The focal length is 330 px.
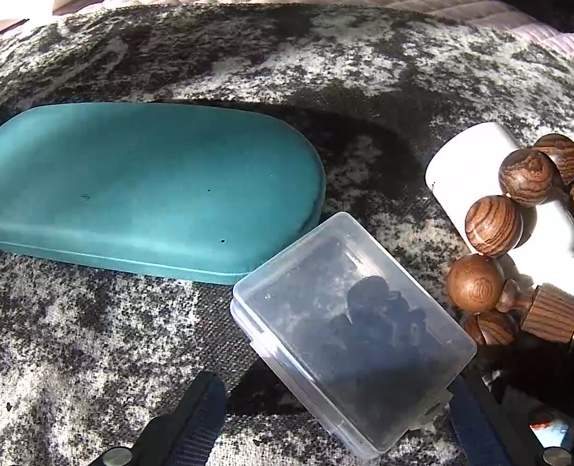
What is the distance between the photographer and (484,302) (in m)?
0.10

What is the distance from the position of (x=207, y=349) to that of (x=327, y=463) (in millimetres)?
53

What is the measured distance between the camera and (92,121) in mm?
132

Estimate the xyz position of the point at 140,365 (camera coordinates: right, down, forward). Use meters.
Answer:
(-0.050, 0.042, 0.117)

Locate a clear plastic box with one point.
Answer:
(352, 329)

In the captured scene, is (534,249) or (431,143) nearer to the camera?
(534,249)

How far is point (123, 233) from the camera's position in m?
0.11

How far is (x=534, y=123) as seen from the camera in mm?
185

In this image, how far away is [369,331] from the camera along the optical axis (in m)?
0.10

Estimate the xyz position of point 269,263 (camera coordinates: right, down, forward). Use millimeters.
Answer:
(-5, 8, 103)

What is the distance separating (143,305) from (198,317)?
21mm

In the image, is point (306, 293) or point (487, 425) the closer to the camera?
point (487, 425)

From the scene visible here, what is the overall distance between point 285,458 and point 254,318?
4.7cm

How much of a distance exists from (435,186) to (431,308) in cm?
5.6

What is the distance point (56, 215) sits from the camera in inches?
4.46

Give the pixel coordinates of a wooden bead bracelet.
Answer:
(510, 227)

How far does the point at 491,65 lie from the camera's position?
0.701 ft

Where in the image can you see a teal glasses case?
[144, 188]

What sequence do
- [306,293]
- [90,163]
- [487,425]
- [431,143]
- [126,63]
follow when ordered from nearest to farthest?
1. [487,425]
2. [306,293]
3. [90,163]
4. [431,143]
5. [126,63]

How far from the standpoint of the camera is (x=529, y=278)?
105 millimetres
